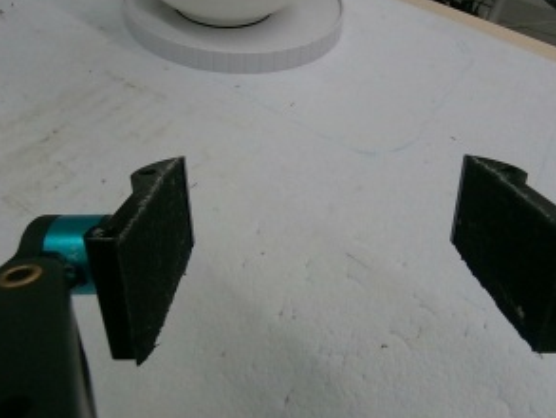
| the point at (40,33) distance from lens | 284 mm |
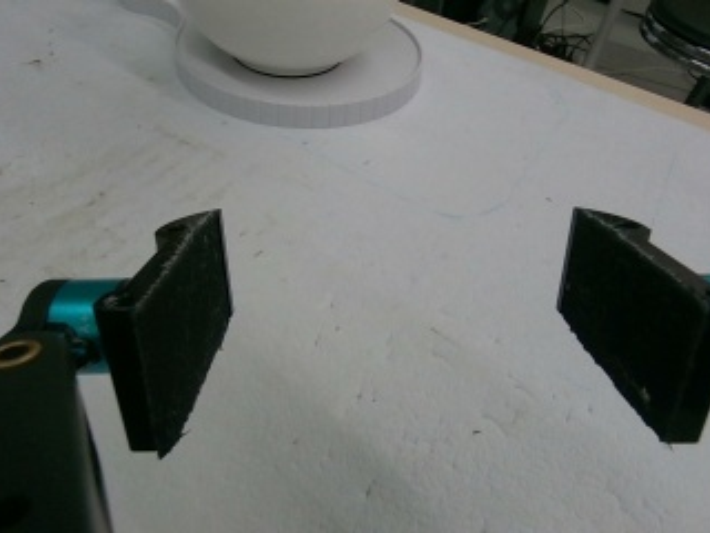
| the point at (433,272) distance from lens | 217 mm |
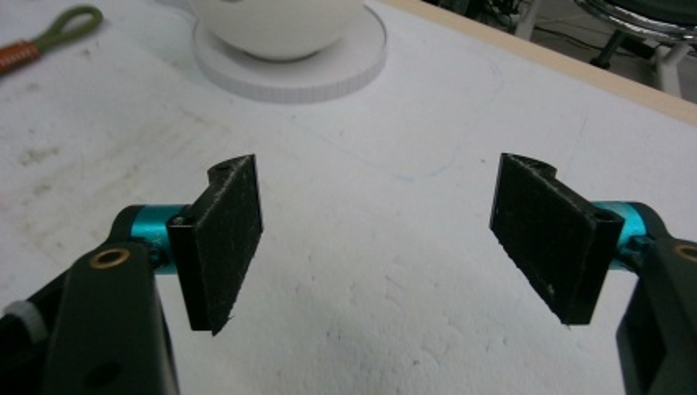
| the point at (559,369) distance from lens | 165 mm |
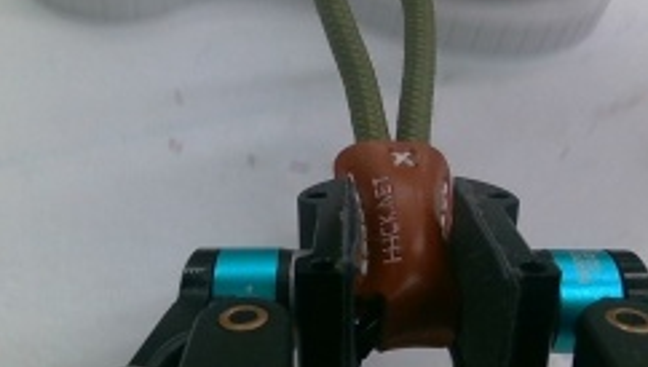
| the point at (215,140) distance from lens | 170 mm |
